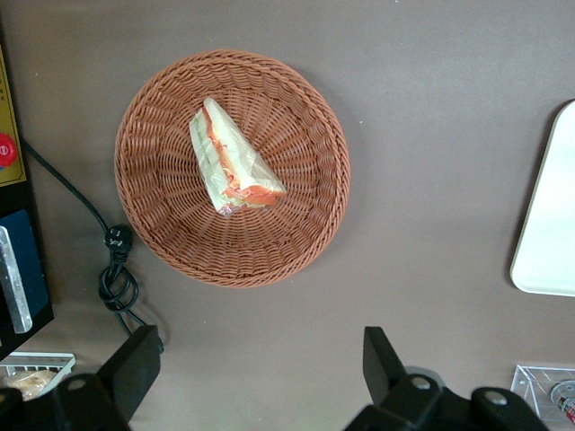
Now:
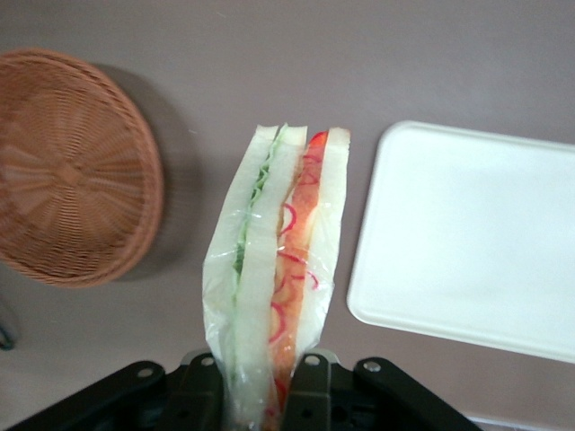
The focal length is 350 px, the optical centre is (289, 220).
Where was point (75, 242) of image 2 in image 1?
[235, 243]
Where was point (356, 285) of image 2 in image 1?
[519, 258]
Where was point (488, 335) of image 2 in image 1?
out of view
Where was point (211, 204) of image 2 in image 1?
[376, 192]
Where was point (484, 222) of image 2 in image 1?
out of view
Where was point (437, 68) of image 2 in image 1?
out of view
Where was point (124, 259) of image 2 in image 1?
[306, 255]
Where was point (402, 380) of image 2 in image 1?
on the gripper
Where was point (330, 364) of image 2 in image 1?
on the gripper
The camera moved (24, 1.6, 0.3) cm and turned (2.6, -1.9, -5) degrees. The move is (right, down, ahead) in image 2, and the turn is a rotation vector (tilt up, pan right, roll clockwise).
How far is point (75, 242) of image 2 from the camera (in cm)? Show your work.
Match in image 1: (235, 243)
Lens distortion: small
With the camera's turn undone = (235, 243) rotated by (-2.6, 1.9, 5) degrees = (244, 255)
Parallax in x = 244 − 75 = 169 px
Pixels from centre = 244 − 289 = -45 px
Depth = (focal length × move right − pixels from centre × move ahead) / parallax = (350 × 24 − (-45) × 0.3) / 169 = (8400 − (-13.5)) / 169 = 8413.5 / 169 = 49.8 cm
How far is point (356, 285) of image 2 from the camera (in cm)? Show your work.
Match in image 1: (519, 258)
Lens distortion: small
With the camera's turn undone = (519, 258) rotated by (-2.6, 1.9, 5) degrees = (533, 296)
Parallax in x = 533 − 356 = 177 px
Pixels from centre = 533 − 289 = 244 px
Depth = (focal length × move right − pixels from centre × move ahead) / parallax = (350 × 24 − 244 × 0.3) / 177 = (8400 − 73.2) / 177 = 8326.8 / 177 = 47.0 cm
